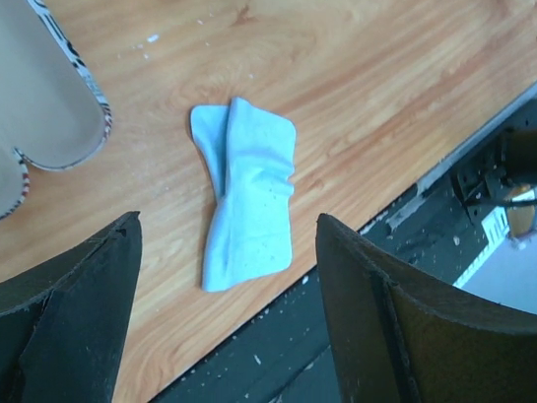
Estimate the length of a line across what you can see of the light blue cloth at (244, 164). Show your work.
Actual size ≈ 13.4 cm
Endpoints: (240, 98), (253, 278)
Apparent size = √((253 − 240)² + (278 − 98)²) = 180 px
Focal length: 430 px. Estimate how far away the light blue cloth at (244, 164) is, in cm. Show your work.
Depth = focal length × actual size / apparent size = 430 × 13.4 / 180 = 32.0 cm
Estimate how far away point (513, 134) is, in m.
0.46
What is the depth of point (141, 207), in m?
0.28
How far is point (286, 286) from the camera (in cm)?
33.6
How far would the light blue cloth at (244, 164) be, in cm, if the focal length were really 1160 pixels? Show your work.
Depth = focal length × actual size / apparent size = 1160 × 13.4 / 180 = 86.4 cm
